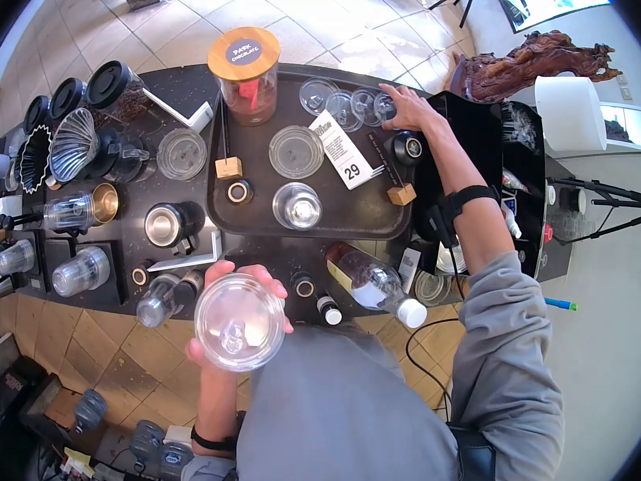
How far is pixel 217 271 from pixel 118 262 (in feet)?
1.393

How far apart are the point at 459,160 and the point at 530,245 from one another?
44.5cm

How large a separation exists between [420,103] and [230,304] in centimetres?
47.5

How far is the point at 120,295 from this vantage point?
44.2 cm

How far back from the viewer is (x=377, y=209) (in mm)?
560

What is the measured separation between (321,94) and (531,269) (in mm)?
737

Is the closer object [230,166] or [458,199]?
[458,199]

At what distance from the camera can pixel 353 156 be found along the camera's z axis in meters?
0.457

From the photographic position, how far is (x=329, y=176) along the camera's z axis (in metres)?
0.513

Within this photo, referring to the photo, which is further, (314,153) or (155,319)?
(314,153)

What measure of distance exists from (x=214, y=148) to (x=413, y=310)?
457 mm

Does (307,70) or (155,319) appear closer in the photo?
(155,319)

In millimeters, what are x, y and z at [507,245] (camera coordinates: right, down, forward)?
(244, 5, 255)

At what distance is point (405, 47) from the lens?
1.315 m

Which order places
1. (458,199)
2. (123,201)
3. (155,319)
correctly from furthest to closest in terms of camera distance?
(123,201) → (155,319) → (458,199)

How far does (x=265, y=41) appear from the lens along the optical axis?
0.250m

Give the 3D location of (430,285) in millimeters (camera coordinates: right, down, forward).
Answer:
(314, 127, 647)

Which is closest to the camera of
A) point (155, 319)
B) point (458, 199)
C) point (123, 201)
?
point (458, 199)

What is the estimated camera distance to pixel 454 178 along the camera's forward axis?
316 mm

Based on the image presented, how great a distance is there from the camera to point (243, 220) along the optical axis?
1.605 ft

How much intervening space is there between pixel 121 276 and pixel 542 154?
41.32 inches

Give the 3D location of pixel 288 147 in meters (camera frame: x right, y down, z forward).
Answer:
(-0.065, -0.190, 0.478)

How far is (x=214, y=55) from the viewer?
24.0cm
